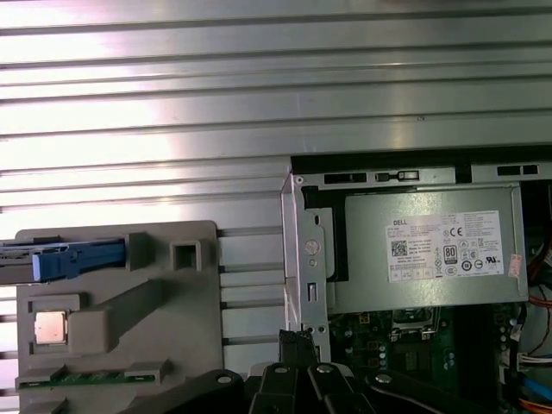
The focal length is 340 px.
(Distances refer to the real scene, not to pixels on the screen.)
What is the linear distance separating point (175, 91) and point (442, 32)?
1.029 ft

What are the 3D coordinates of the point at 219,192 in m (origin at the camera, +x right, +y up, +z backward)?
(-0.063, 0.020, -0.379)

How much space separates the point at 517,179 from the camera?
0.711ft

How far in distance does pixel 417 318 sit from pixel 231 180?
0.813ft

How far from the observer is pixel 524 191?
240mm

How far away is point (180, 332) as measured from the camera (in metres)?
0.367

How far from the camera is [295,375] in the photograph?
0.107 meters

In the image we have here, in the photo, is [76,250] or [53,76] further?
[53,76]

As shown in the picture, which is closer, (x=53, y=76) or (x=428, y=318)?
(x=428, y=318)

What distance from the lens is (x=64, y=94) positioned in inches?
14.91

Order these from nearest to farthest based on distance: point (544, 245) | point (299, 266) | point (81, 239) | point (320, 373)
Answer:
point (320, 373)
point (299, 266)
point (544, 245)
point (81, 239)

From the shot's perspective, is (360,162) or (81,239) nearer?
(360,162)

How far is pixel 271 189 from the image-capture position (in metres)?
0.380

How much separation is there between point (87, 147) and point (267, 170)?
20.3 cm

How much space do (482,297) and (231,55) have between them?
33.8 cm

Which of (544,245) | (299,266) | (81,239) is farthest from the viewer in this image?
(81,239)

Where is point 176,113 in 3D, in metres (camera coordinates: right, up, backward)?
(-0.112, 0.109, -0.381)

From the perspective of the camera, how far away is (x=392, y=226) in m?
0.222

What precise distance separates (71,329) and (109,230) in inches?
6.29

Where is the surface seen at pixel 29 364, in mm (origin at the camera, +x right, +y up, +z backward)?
(-262, -163, -358)

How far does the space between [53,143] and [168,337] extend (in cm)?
25.0

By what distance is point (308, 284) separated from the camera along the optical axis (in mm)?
205

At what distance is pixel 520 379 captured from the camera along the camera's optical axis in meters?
0.339
